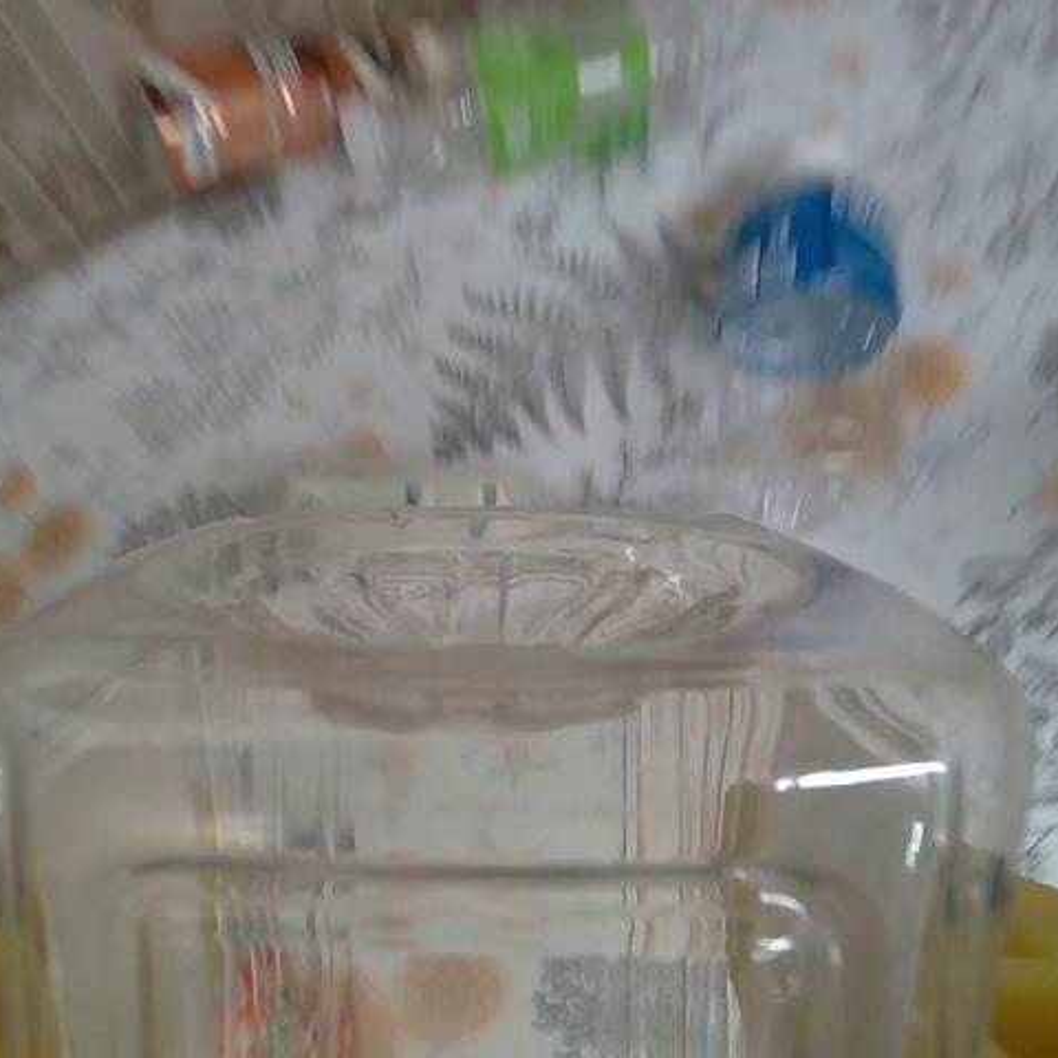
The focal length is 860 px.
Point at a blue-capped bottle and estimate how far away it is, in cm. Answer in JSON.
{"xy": [812, 303], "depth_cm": 29.6}
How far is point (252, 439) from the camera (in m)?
0.380
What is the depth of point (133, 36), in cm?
39.6
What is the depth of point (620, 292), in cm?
38.0
